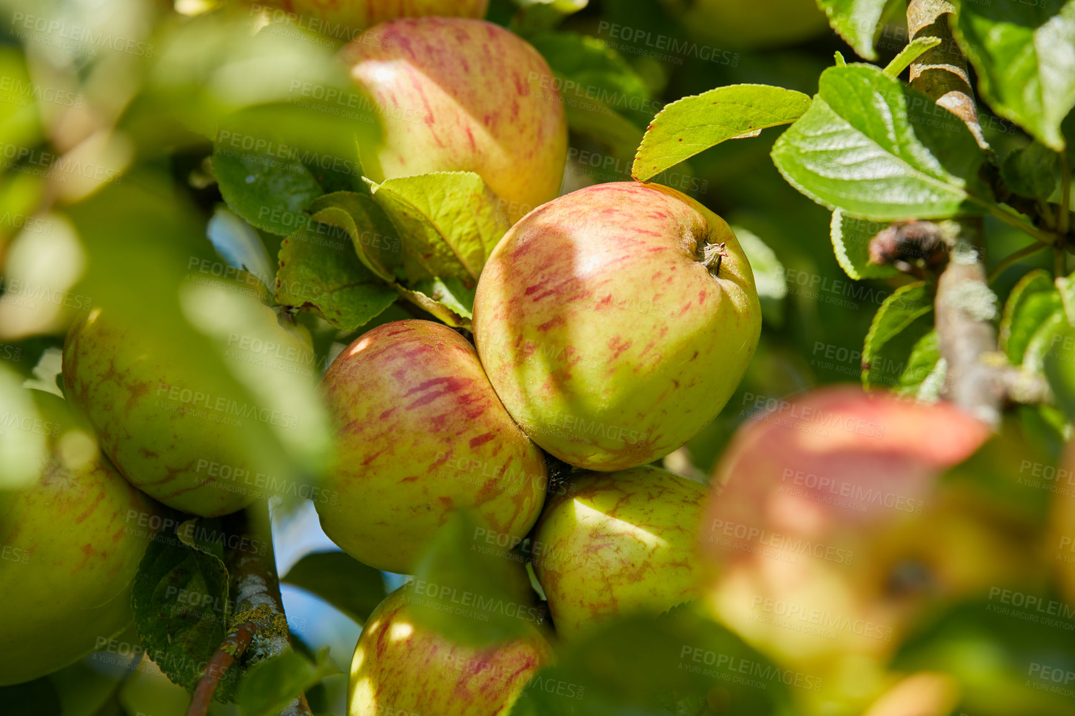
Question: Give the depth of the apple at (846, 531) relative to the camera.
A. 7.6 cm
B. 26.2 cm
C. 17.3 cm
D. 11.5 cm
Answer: B

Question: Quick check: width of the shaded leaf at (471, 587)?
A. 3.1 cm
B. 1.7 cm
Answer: A

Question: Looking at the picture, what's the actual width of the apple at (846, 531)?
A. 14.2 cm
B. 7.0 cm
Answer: B

